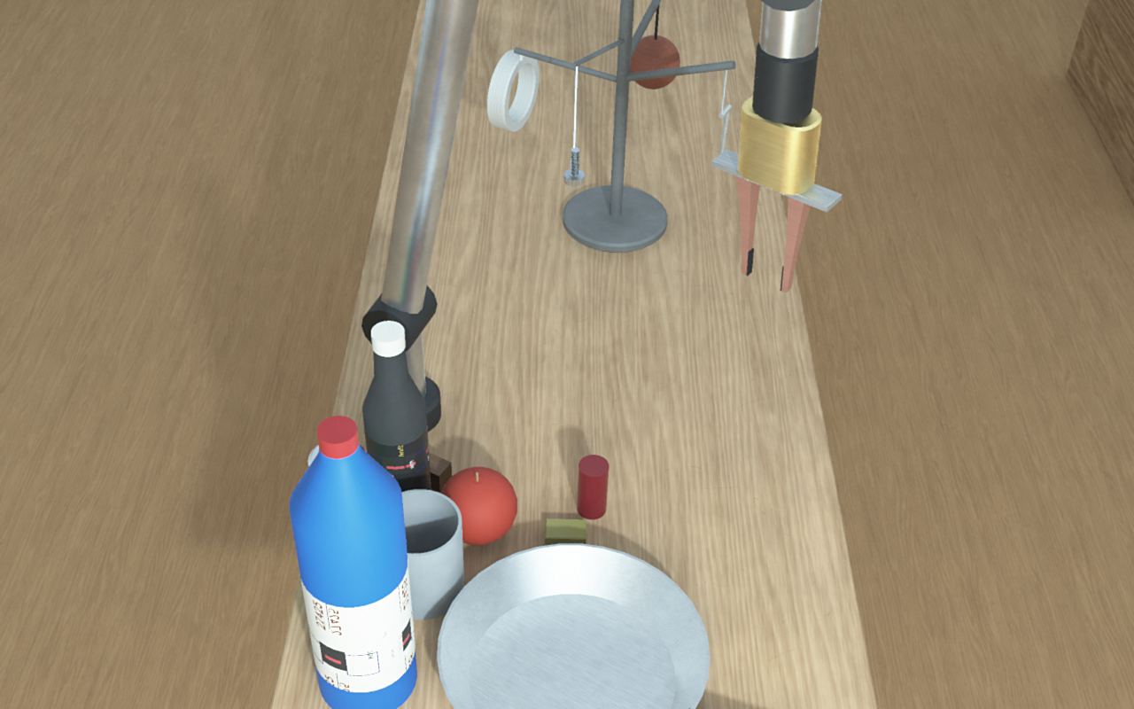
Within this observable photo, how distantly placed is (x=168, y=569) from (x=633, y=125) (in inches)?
38.84

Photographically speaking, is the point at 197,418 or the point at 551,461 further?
the point at 197,418

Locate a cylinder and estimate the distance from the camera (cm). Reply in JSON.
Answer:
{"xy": [593, 486], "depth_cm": 132.0}

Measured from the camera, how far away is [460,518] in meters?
1.23

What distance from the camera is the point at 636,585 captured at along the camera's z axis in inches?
49.53

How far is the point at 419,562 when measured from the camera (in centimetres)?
119.9

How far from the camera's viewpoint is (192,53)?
3.29m

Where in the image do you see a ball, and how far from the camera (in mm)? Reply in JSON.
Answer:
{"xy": [654, 59], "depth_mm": 1651}

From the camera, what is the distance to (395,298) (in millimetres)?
1320

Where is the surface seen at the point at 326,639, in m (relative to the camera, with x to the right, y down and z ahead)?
(-0.199, 0.235, 1.106)

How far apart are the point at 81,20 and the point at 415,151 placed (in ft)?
8.38

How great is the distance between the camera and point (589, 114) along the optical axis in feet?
6.36

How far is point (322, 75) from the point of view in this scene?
322.4cm

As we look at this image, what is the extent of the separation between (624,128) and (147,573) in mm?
1041

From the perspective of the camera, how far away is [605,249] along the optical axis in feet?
5.53

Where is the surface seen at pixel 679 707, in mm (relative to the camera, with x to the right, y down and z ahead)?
(98, 307, 1166)

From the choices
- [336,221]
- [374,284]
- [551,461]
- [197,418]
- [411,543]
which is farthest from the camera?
[336,221]

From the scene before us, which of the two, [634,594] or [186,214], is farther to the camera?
[186,214]

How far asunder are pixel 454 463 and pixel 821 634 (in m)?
0.42
